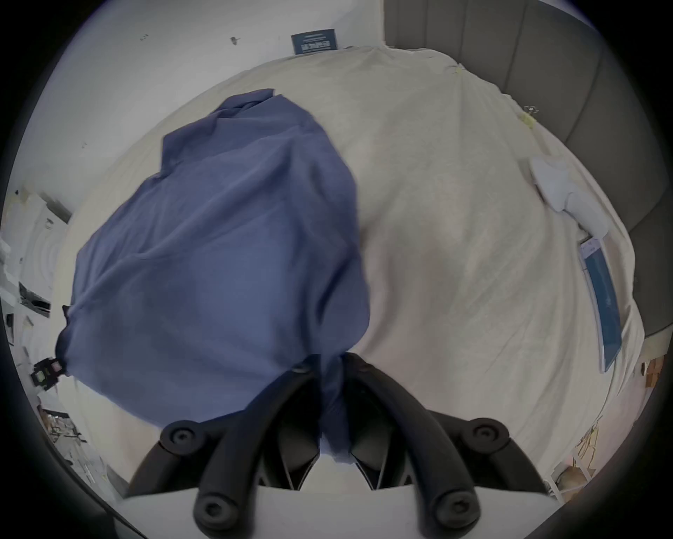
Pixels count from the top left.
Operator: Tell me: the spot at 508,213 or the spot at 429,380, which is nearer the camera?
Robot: the spot at 429,380
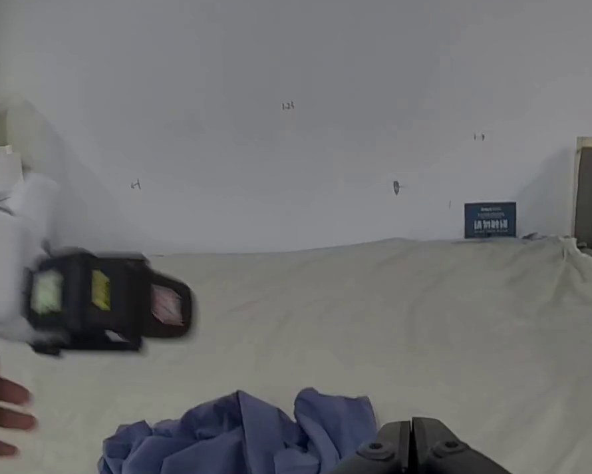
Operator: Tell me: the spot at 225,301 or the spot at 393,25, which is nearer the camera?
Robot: the spot at 225,301
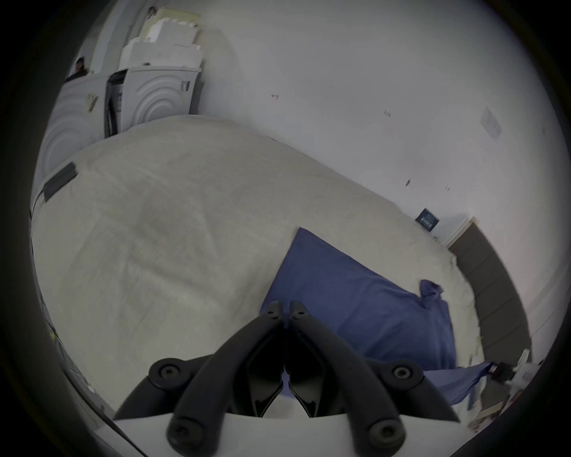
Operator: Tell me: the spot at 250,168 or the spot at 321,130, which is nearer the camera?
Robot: the spot at 250,168
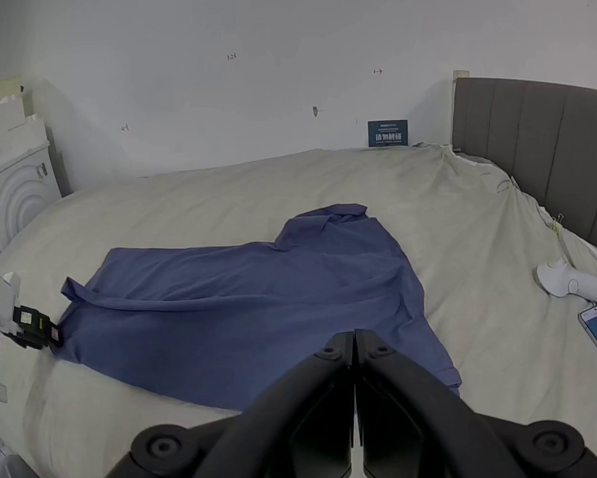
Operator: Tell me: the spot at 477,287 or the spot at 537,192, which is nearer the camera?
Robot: the spot at 477,287
